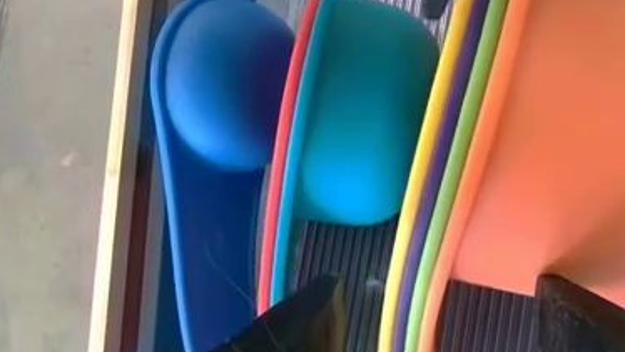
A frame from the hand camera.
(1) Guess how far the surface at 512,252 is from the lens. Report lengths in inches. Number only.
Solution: 4.2
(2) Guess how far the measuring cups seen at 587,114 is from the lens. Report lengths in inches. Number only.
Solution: 3.9
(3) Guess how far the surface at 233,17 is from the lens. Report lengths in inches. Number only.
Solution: 4.8
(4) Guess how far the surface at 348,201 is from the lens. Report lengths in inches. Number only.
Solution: 4.6
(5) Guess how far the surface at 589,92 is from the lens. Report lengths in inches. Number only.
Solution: 3.9
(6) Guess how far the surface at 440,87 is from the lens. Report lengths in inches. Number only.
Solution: 3.9
